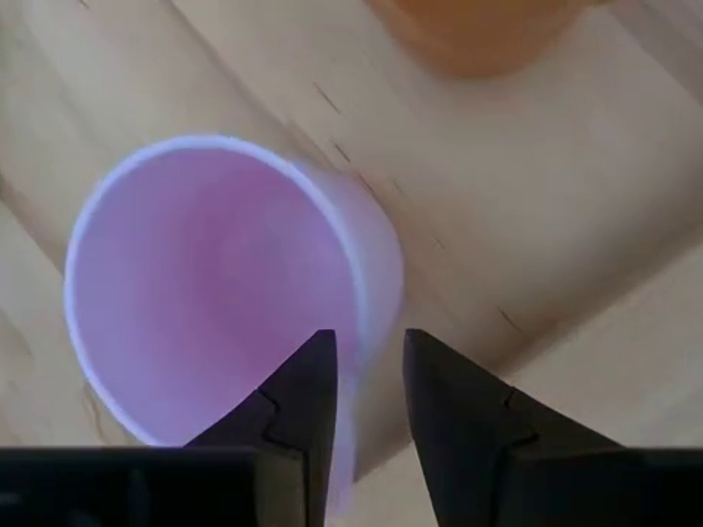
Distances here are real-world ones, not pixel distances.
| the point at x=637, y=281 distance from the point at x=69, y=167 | 0.245 meters |
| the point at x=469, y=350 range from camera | 0.192 meters |
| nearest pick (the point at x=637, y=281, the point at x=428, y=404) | the point at x=428, y=404 |
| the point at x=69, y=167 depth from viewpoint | 0.229 meters |
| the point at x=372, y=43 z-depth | 0.189 meters |
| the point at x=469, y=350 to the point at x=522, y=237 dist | 0.049 meters |
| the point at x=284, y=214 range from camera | 0.196 meters |
